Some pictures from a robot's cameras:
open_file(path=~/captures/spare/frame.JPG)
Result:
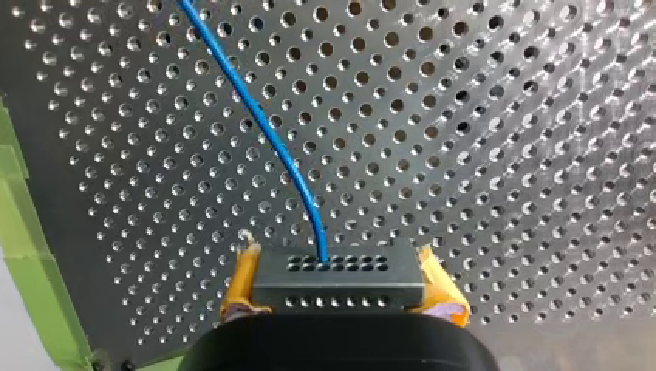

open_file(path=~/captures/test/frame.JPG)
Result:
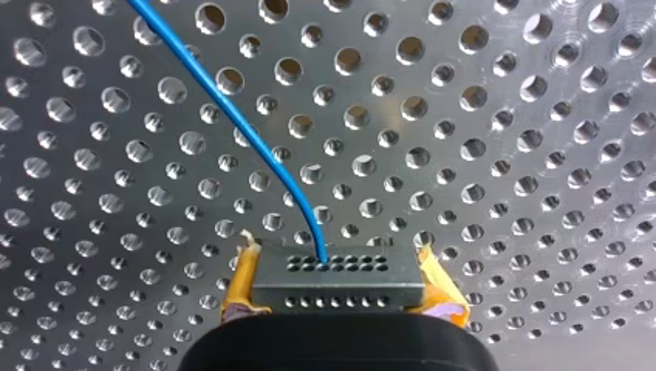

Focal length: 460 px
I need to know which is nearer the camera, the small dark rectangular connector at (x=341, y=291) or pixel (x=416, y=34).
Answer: The small dark rectangular connector at (x=341, y=291) is closest.
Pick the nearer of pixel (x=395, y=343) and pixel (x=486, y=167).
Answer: That's pixel (x=395, y=343).
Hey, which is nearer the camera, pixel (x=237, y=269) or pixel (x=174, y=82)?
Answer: Pixel (x=237, y=269), it seems.
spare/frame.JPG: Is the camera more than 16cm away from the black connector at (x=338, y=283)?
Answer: no
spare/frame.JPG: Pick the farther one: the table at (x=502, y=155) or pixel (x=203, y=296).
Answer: Pixel (x=203, y=296), I'd say.
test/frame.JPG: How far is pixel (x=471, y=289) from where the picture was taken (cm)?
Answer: Pixel (x=471, y=289) sits about 21.3cm away.
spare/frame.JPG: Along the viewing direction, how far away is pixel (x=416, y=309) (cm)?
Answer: Looks like 11.1cm.
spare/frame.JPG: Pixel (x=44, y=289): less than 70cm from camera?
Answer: yes
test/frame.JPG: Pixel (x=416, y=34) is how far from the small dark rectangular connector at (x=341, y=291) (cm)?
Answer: Approximately 8.7cm.
